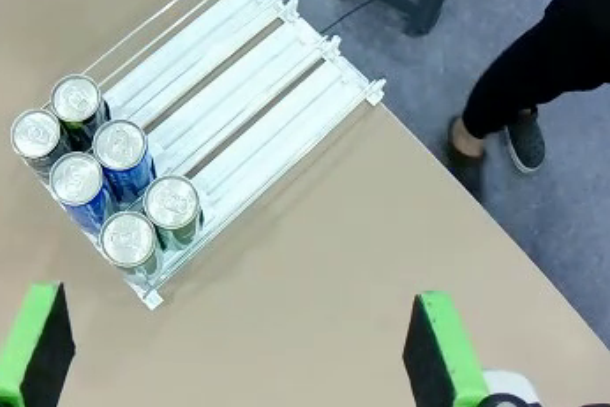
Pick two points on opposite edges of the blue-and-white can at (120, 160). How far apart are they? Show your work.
True span ≈ 4.5 cm
Edge pixels: (103, 169), (146, 149)
Span in pixels = √((146 − 103)² + (169 − 149)²) = 47 px
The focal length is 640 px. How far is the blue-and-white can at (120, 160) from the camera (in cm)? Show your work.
Distance = focal length × true span / span in pixels = 640 × 4.5 / 47 = 61.3 cm
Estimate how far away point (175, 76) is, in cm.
77.1
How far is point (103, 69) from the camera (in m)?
0.778
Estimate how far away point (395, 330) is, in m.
0.682
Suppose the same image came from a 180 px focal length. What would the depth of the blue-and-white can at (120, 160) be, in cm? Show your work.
Distance = focal length × true span / span in pixels = 180 × 4.5 / 47 = 17.2 cm
